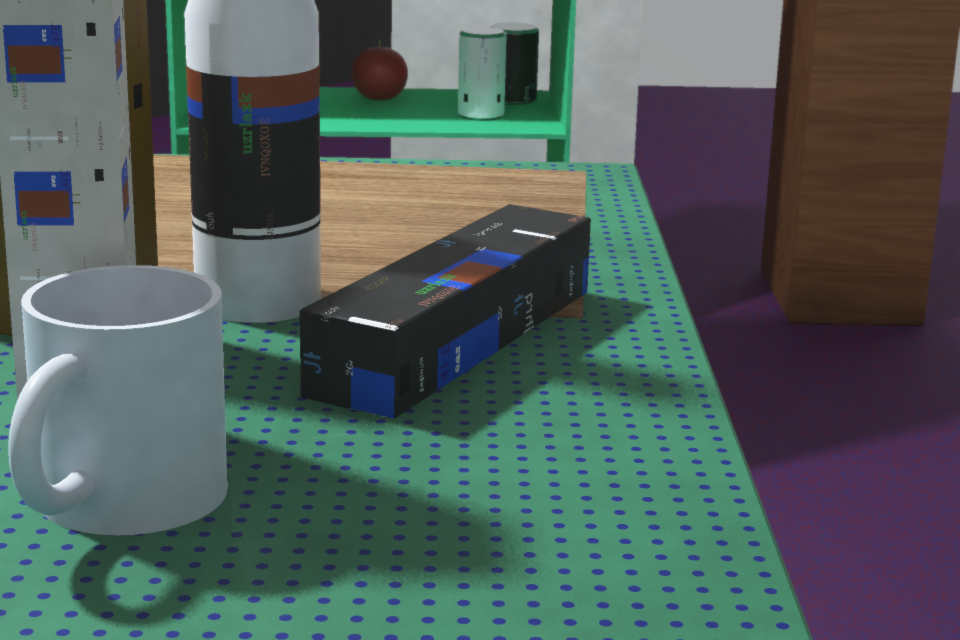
The nearer to the camera, of the mug seen at [121, 400] and the box seen at [441, 309], is the mug.
In this image, the depth of the spot at pixel [284, 226] is roughly 76.8 cm.
Between the spot at pixel [266, 98] and the spot at pixel [322, 240], the nearer to the camera turns out to be the spot at pixel [266, 98].
The distance from the camera to the spot at pixel [324, 99] is 247.8 cm.
Looking through the camera, the spot at pixel [306, 616] is about 52.8 cm away.
